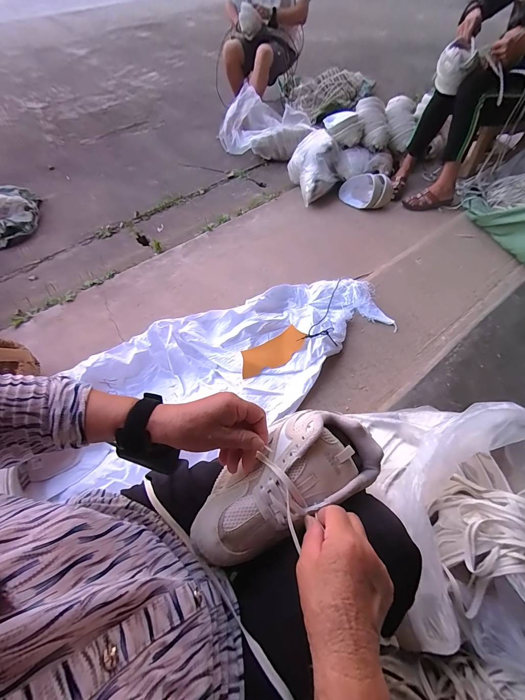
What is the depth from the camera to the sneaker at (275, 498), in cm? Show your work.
Edges: (192, 544), (366, 429)
Physical size across the view ≈ 25.2 cm
Size in the image = √((366 - 192)² + (544 - 429)²) = 209 px
Focal length ≈ 290 px
Depth = focal length × physical size / size in the image = 290 × 25.2 / 209 = 35.0 cm
